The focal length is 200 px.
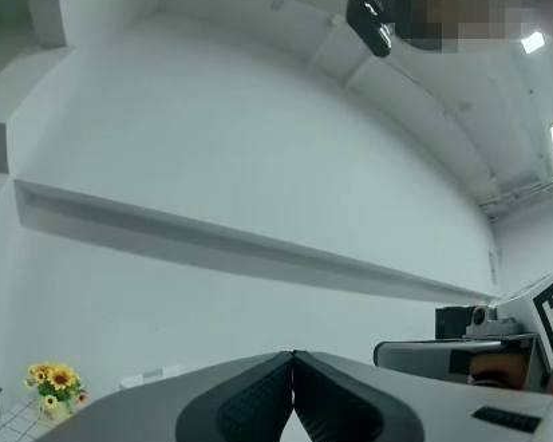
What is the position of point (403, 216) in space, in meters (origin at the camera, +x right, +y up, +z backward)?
(0.917, 0.053, -1.306)

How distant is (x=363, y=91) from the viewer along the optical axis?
166.0 cm

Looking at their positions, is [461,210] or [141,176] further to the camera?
[461,210]

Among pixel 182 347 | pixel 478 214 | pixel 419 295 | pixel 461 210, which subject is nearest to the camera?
pixel 182 347

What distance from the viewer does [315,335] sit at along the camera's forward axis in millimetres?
922

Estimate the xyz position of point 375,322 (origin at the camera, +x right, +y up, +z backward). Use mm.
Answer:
(626, -634, -1088)

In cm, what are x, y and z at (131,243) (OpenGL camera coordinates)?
(-61.5, -7.9, -76.6)

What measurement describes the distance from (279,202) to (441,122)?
208.7cm

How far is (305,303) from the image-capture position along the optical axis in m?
0.963

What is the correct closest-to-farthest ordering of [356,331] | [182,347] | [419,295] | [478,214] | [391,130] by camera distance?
[182,347] < [356,331] < [419,295] < [391,130] < [478,214]

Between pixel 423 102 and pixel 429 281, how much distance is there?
168.1 cm

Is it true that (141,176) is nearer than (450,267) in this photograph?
Yes

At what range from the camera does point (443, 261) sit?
4.555 feet

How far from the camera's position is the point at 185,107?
2.981ft

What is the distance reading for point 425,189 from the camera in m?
1.607

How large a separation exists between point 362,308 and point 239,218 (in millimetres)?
895

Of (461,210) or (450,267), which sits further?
(461,210)

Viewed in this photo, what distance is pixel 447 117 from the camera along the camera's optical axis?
1508 mm

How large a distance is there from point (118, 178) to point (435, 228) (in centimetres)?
217.0

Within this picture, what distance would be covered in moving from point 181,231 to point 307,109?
3.514ft

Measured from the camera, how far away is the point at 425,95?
4.868 feet

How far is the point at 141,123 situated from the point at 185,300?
801 millimetres

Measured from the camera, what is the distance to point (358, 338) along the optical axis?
3.302ft
